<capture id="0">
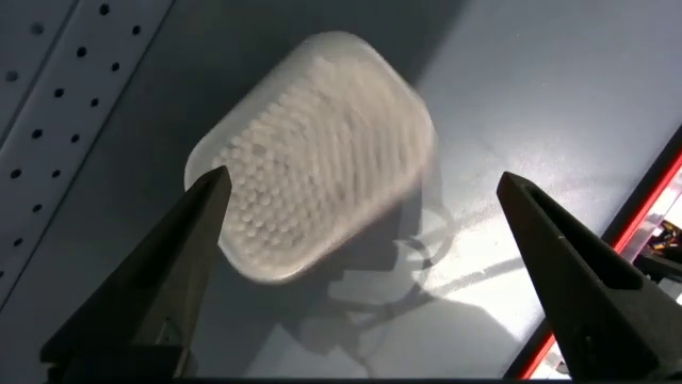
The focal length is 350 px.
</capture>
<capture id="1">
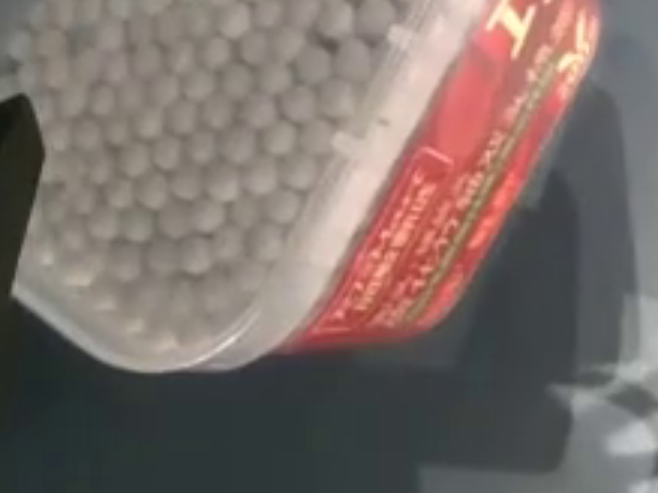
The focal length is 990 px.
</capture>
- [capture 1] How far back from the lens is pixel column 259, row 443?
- 17.9cm.
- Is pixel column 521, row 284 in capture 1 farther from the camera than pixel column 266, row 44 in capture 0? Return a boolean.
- False
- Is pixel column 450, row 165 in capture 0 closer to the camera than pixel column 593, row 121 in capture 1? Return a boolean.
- False
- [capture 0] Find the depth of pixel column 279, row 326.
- 22.4cm.
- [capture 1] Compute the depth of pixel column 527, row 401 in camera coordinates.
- 16.9cm.
